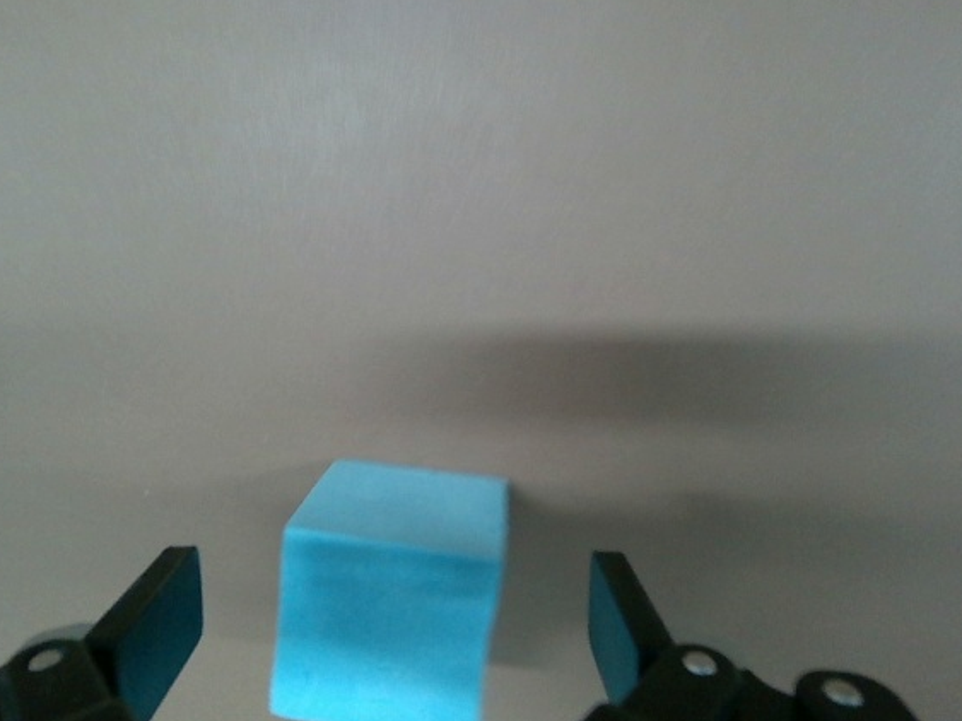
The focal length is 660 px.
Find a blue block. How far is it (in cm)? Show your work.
Pixel: (393, 549)
Endpoints: (281, 586), (496, 613)
Size in the image = √((496 - 281)² + (613 - 586)²) = 217 px
Real size ≈ 6.1 cm
Depth = focal length · real size / size in the image = 660 · 6.1 / 217 = 18.6 cm
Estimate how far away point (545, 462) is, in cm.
23.4
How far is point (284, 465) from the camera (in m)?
0.25
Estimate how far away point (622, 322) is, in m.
0.22
